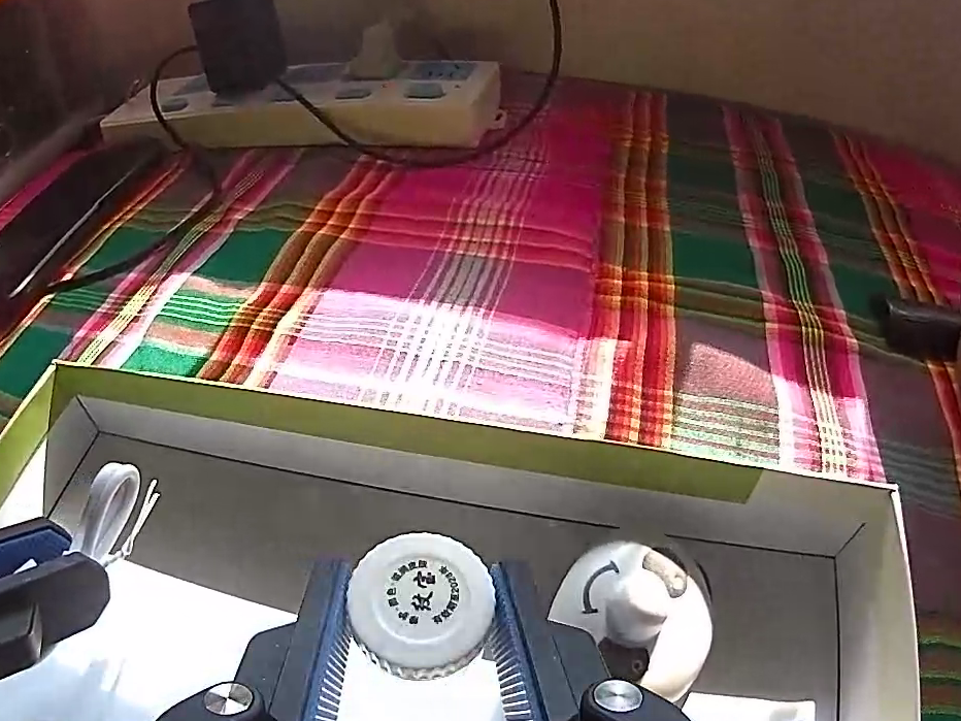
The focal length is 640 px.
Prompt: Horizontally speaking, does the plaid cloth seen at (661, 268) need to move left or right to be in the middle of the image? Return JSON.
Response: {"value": "left"}

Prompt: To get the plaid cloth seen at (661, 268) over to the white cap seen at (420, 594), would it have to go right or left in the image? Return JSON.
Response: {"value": "left"}

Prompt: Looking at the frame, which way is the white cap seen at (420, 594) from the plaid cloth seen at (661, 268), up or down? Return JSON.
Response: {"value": "down"}

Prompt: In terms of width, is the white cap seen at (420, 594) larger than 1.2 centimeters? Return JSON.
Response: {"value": true}

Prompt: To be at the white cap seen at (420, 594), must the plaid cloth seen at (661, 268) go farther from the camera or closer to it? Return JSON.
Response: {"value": "closer"}

